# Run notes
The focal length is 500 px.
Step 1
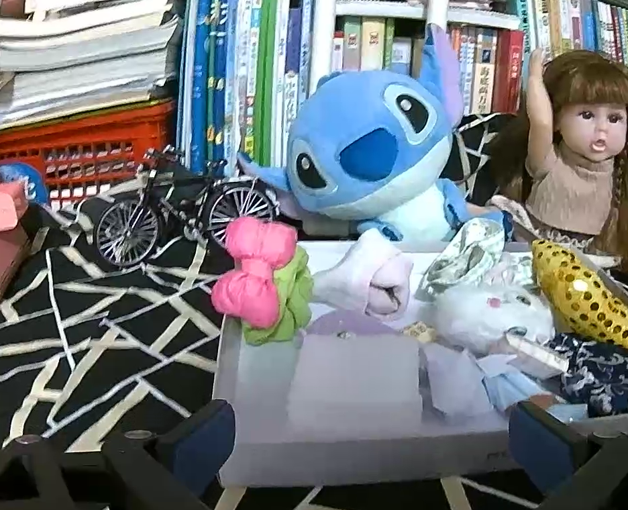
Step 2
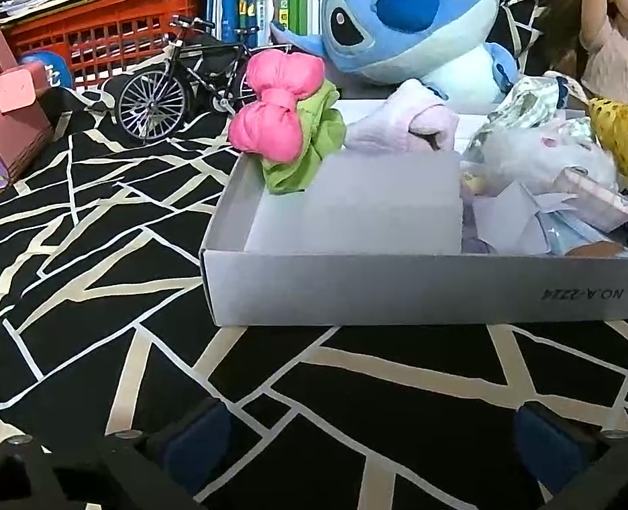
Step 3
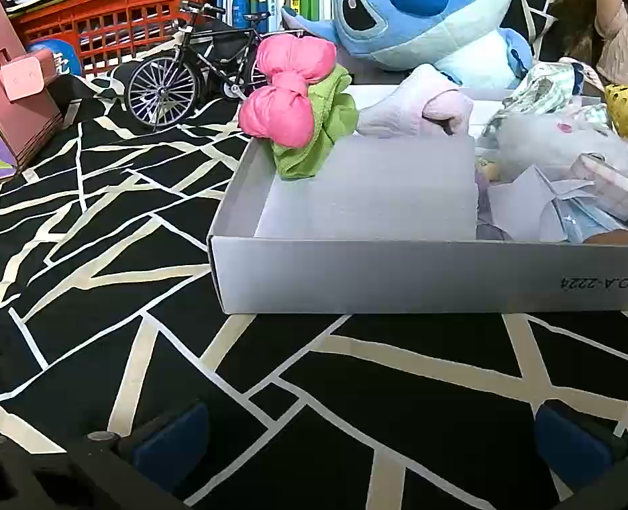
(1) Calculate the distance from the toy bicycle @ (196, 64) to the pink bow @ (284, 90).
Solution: around 20.5 cm
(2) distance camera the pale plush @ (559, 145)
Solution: around 23.8 cm
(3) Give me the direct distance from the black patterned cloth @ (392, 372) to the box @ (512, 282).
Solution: around 5.8 cm
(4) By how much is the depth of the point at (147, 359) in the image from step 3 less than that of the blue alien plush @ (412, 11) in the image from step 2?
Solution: 14.9 cm
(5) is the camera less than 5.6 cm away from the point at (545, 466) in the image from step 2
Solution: no
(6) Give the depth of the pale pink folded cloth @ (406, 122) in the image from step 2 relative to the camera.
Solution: around 30.5 cm
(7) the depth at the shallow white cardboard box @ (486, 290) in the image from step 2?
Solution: around 18.6 cm
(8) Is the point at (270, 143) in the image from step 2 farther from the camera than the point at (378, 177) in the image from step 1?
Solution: no
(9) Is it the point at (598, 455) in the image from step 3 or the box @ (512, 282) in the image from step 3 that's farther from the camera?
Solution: the box @ (512, 282) in the image from step 3
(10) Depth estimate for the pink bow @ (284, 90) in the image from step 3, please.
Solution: around 25.7 cm
